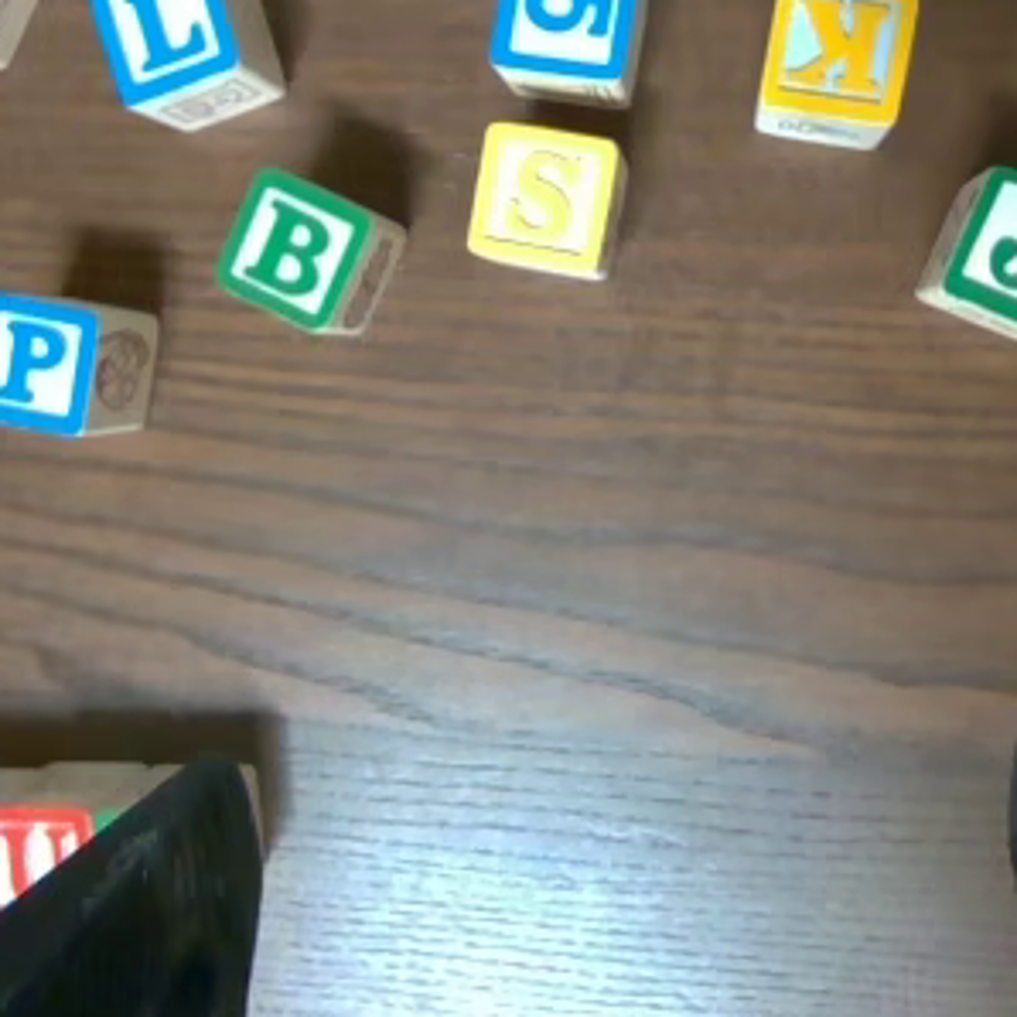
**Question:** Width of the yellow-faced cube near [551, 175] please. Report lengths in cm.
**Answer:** approx. 3.1 cm

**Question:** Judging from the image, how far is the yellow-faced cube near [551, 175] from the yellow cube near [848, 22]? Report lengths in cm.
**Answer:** approx. 7.2 cm

